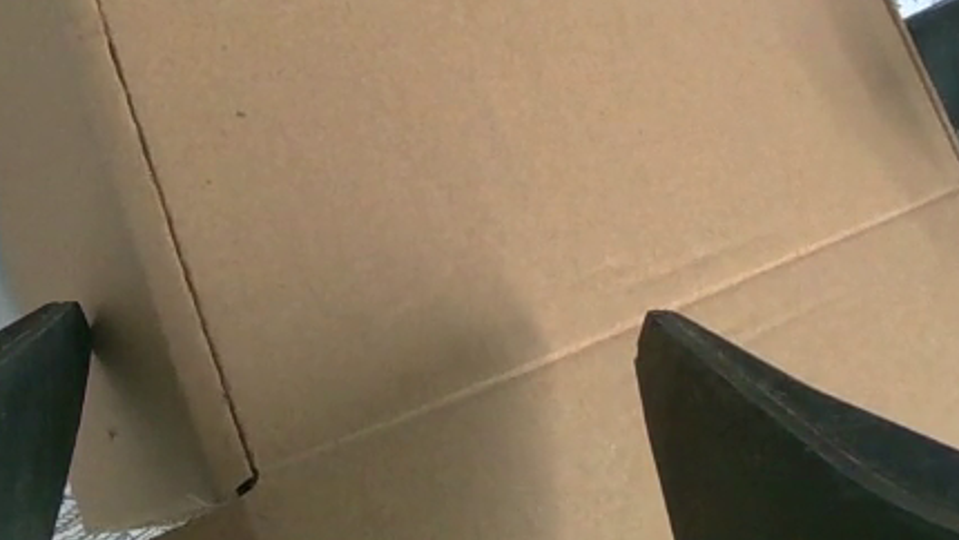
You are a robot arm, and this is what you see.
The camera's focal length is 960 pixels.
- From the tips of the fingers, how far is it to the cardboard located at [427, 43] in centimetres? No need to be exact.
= 5
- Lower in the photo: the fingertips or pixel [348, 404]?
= pixel [348, 404]
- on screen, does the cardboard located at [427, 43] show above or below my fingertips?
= above
